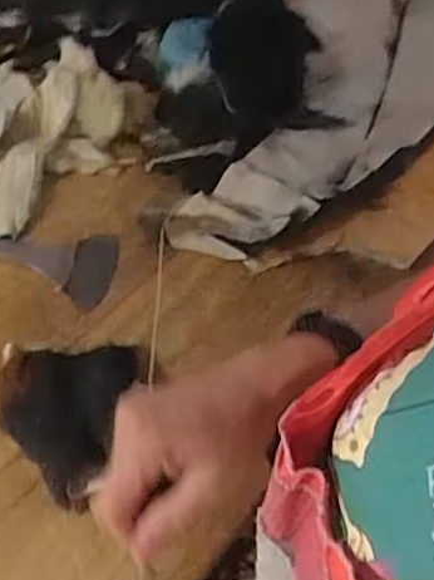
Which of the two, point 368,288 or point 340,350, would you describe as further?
point 368,288

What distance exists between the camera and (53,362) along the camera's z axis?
0.578m

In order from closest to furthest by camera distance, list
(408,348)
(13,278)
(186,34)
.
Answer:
(408,348), (13,278), (186,34)

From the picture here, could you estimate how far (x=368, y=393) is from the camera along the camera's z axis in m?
0.342

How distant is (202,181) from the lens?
0.746 metres

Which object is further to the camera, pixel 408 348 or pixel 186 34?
pixel 186 34

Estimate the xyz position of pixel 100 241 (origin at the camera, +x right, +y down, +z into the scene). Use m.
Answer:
(-0.106, -0.044, 0.687)

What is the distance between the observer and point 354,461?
1.076 feet

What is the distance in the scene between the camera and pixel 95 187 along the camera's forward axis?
0.734 meters

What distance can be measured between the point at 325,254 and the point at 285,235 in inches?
1.77

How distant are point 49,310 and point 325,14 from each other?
1.646 ft

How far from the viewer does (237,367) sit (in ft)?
1.511

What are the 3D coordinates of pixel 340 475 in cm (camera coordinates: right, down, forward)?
(5.4, 8.2, 33.2)

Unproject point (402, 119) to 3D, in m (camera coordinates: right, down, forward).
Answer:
(0.199, -0.182, 0.821)

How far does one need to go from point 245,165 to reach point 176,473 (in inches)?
15.48

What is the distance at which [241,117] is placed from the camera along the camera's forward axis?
2.550 ft

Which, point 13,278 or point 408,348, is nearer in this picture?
point 408,348

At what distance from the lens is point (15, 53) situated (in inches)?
32.56

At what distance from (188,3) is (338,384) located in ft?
2.969

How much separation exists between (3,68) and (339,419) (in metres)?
0.591

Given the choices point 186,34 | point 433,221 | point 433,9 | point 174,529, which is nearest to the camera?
point 174,529

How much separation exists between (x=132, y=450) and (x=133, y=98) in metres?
0.461

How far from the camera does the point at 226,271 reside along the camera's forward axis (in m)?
0.673
